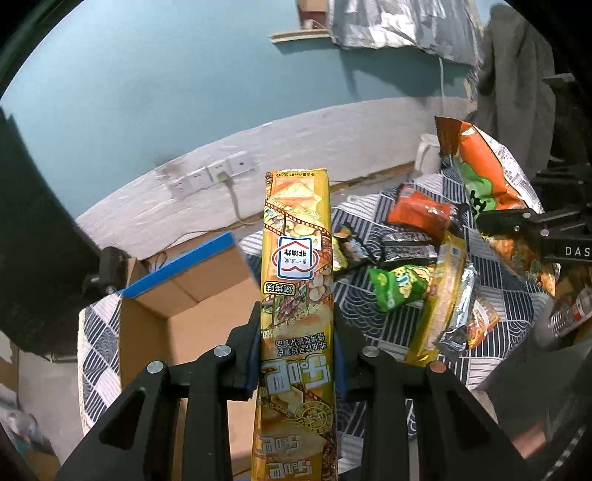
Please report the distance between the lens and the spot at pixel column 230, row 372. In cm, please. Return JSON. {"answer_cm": 7}
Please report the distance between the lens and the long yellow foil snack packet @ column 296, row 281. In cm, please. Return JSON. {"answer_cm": 10}
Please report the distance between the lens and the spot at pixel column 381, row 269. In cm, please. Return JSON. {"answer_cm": 33}
